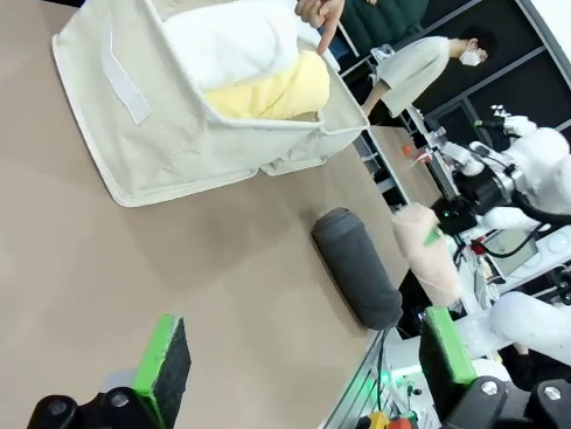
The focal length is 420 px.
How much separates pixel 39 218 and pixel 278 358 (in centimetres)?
29.6

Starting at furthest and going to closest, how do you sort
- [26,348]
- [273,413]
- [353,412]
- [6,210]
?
[353,412], [273,413], [6,210], [26,348]

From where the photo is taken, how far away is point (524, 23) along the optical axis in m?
3.303

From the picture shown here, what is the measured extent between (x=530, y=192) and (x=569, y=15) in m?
3.621

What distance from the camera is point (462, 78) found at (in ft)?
12.182

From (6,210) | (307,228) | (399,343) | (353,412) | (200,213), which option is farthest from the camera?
(399,343)

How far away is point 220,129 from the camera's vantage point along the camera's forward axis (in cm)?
34.3

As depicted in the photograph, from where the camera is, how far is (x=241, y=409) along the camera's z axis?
1.242ft

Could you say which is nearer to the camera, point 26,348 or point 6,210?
point 26,348

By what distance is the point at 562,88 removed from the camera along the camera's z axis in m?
3.289

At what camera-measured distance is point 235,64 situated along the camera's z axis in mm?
405

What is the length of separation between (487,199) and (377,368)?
484 mm

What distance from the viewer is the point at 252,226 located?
0.551 meters

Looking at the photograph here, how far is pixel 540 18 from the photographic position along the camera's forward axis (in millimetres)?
3145

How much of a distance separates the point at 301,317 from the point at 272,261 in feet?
0.271

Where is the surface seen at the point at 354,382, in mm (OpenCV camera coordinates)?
(145, 360, 850)

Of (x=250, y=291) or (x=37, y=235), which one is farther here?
(x=250, y=291)

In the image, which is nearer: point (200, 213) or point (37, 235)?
point (37, 235)

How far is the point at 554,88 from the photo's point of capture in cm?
332.9

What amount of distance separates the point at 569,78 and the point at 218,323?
4.087m

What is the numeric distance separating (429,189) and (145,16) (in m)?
2.242

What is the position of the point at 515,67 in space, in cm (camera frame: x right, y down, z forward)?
(218.4, -139.4, 345.4)

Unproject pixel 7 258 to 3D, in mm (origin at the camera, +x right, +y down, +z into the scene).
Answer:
(-202, 33, 262)
